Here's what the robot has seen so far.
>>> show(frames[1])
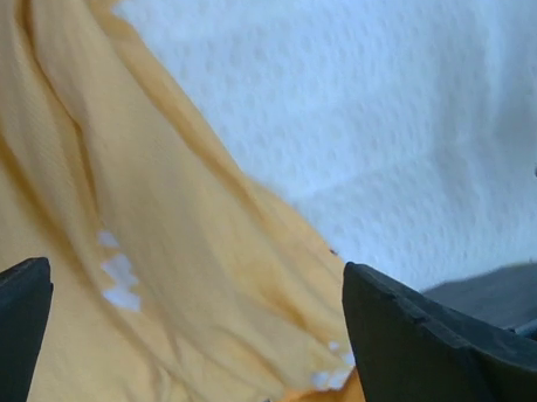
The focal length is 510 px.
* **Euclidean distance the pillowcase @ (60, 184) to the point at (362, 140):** 19.8 centimeters
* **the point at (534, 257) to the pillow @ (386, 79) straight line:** 20.2 centimeters
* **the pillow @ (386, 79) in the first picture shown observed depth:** 35.3 centimeters
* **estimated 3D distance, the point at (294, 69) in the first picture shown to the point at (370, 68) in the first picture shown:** 5.7 centimeters
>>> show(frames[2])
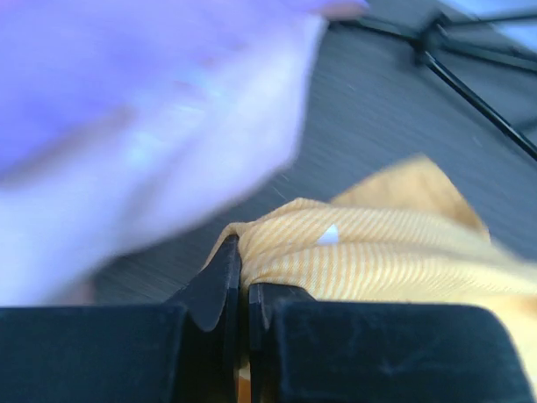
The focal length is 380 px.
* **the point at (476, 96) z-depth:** 50.9 centimeters
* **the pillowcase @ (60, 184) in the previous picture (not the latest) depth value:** 26.1 centimeters
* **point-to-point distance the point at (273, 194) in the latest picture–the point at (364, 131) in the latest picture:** 14.7 centimeters
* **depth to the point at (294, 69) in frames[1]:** 32.2 centimeters
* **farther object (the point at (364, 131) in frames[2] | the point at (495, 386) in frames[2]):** the point at (364, 131) in frames[2]
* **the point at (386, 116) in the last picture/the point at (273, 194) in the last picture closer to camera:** the point at (273, 194) in the last picture
